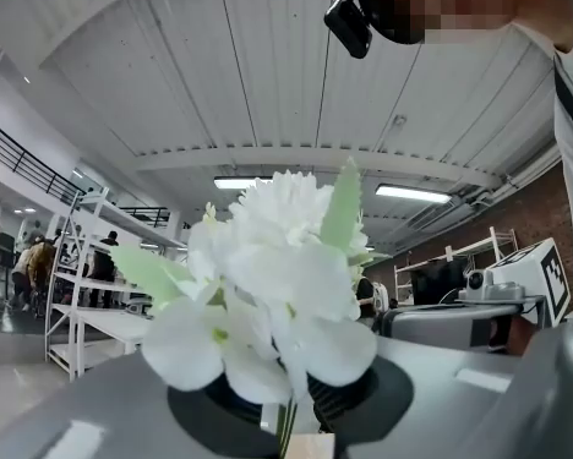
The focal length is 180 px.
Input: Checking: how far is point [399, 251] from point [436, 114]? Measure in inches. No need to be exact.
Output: 168
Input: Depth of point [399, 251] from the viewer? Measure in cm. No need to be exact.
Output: 489
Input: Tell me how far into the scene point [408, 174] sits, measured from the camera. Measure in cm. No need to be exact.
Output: 248
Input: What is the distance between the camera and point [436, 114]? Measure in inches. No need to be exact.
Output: 58
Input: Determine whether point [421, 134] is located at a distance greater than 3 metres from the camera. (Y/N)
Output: N
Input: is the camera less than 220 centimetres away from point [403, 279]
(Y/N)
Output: N
